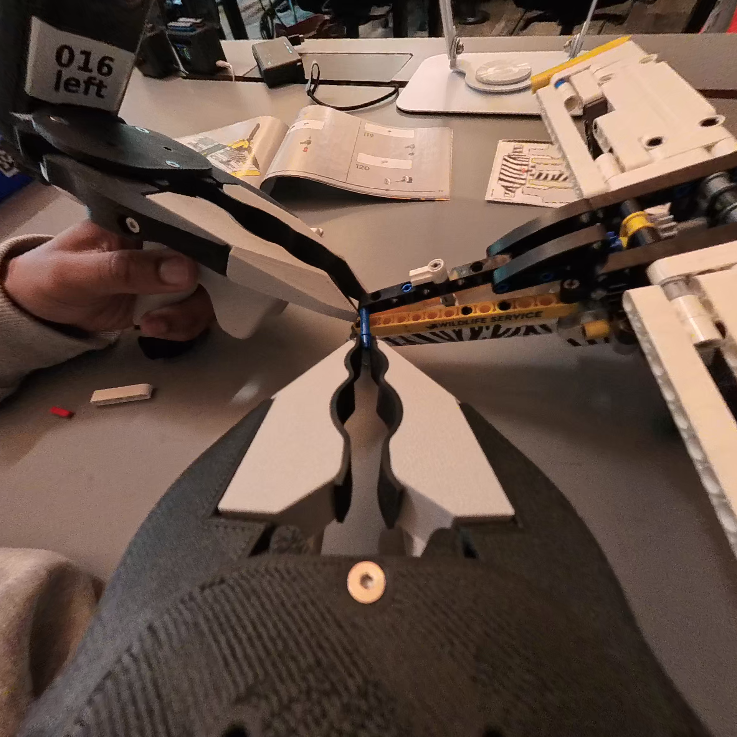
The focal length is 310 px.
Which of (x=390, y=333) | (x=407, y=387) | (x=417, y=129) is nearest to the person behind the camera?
(x=407, y=387)

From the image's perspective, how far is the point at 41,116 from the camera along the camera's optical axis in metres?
0.128

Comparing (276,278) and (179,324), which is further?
(179,324)

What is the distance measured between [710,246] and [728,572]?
0.132 meters

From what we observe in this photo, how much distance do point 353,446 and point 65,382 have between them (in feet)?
0.705

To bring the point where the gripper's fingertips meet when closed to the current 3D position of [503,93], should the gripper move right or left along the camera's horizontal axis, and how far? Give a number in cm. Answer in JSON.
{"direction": "right", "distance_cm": 15.5}

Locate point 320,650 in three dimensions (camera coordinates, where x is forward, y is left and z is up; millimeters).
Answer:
(43, 7, -39)

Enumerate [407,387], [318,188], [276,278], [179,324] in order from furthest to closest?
1. [318,188]
2. [179,324]
3. [276,278]
4. [407,387]

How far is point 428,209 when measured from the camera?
0.270 meters

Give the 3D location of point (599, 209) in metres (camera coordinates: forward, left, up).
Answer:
(0.118, -0.088, 0.061)

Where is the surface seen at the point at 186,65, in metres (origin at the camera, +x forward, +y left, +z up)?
(0.516, 0.304, 0.506)

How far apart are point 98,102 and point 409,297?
0.178 meters

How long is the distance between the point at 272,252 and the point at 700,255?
0.154m

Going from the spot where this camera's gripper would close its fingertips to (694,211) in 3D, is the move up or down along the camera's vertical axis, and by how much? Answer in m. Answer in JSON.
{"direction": "up", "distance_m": 0.044}

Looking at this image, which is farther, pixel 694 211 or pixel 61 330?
pixel 61 330

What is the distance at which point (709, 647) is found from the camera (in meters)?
0.117

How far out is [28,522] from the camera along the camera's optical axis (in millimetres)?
172

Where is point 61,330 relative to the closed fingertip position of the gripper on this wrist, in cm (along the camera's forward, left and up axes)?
(3.6, 18.7, 0.9)

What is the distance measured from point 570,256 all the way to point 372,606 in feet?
0.415

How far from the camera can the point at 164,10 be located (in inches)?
19.82

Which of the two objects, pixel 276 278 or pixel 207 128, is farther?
pixel 207 128

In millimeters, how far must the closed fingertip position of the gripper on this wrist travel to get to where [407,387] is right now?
57

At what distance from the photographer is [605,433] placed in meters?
0.160

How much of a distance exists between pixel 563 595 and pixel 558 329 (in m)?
0.116

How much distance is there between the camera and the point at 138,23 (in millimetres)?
135

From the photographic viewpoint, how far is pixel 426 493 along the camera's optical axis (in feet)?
0.222

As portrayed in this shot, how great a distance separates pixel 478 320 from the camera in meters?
0.142
